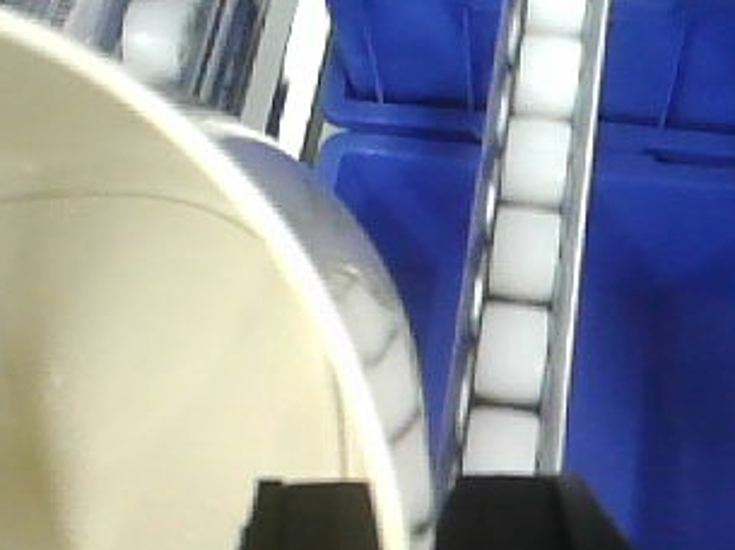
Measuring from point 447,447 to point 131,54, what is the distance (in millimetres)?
182

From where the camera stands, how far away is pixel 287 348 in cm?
17.2

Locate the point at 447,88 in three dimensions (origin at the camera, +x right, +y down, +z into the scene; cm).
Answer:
(5.8, -13.8, 87.0)

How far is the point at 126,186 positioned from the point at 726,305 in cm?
77.9

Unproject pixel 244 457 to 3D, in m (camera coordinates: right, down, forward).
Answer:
(-0.018, 0.027, 0.177)

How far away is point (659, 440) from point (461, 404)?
535 mm

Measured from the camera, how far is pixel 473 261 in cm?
40.3

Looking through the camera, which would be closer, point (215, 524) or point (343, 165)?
point (215, 524)

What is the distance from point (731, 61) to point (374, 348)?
69.9 cm

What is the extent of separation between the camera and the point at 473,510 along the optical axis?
107 millimetres

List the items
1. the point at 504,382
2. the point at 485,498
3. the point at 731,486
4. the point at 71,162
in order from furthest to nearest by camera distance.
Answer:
1. the point at 731,486
2. the point at 504,382
3. the point at 71,162
4. the point at 485,498

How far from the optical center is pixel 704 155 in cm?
84.6

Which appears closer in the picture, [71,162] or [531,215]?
[71,162]

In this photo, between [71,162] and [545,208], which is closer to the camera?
[71,162]

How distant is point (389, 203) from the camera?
35.94 inches

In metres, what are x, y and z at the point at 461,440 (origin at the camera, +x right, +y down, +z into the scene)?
(0.030, 0.053, 0.386)

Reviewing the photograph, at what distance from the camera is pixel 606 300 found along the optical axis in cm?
94.7

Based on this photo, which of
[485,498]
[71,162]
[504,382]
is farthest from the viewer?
[504,382]

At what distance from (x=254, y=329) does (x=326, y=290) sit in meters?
0.067

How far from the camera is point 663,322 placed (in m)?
0.912

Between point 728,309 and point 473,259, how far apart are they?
21.16 inches

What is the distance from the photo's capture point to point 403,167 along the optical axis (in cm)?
88.4

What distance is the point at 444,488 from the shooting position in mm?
395
